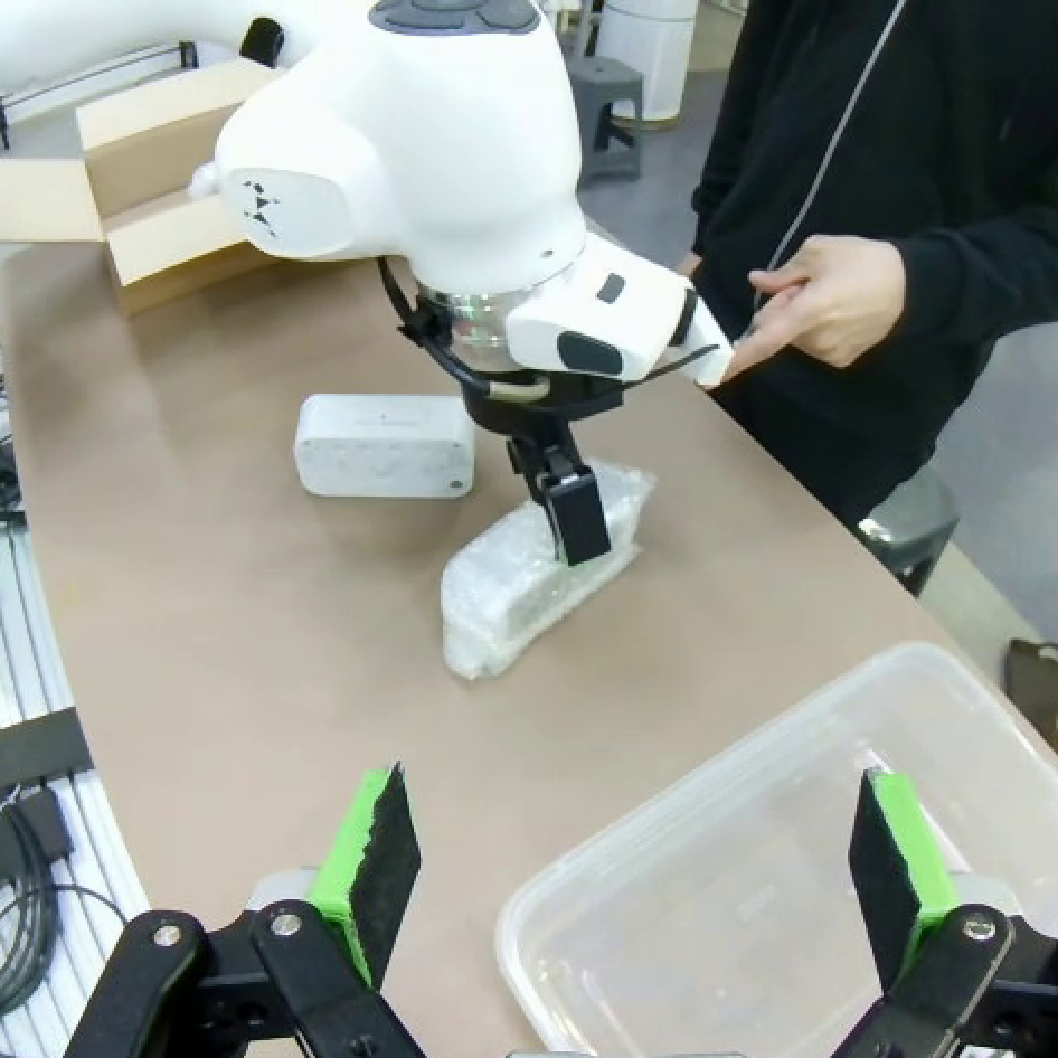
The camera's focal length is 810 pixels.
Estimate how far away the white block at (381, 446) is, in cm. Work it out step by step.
Real span ≈ 13.3 cm
Endpoints: (296, 445), (472, 448)
Span in pixels = √((472 - 296)² + (448 - 445)²) = 176 px
Distance = focal length · real span / span in pixels = 810 · 13.3 / 176 = 61.2 cm
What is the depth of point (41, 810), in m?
0.556
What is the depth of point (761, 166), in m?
0.721
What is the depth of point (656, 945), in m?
0.450
